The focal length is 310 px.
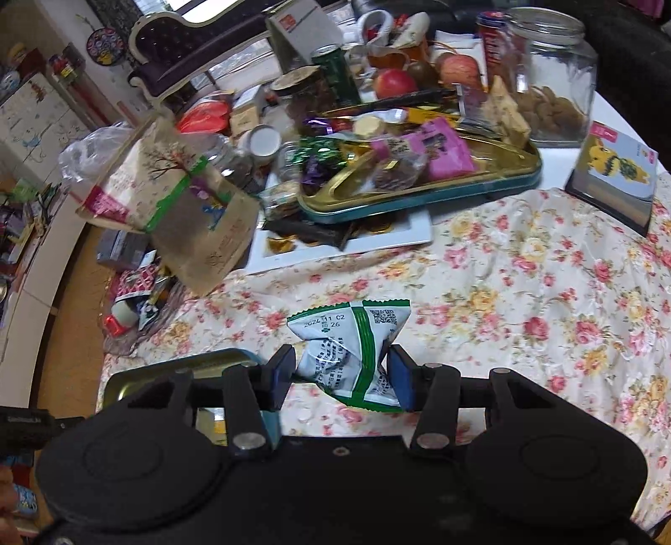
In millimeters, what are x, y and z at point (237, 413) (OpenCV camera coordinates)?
(-25, 33, 66)

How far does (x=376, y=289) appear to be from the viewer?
12.54 inches

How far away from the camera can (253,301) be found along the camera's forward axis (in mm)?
356

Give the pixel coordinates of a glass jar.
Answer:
(549,74)

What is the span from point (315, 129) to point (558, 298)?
0.346 metres

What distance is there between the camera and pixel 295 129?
0.462 m

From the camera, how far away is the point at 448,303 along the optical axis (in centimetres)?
28.7

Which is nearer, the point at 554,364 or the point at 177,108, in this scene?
the point at 554,364

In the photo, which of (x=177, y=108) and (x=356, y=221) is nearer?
(x=356, y=221)

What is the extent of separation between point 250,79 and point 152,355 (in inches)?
90.89

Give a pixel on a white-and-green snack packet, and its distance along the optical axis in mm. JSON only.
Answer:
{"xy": [347, 348], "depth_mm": 130}

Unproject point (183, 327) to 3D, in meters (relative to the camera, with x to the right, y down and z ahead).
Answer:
(-0.209, 0.068, 0.369)

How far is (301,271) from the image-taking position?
33.7cm

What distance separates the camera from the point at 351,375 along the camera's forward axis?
0.418 feet

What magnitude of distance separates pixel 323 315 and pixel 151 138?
0.374 m

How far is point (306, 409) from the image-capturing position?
28.1 centimetres

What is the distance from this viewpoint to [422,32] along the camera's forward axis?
1.559 feet

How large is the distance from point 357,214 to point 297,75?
26.5 centimetres

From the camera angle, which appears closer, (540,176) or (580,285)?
(580,285)
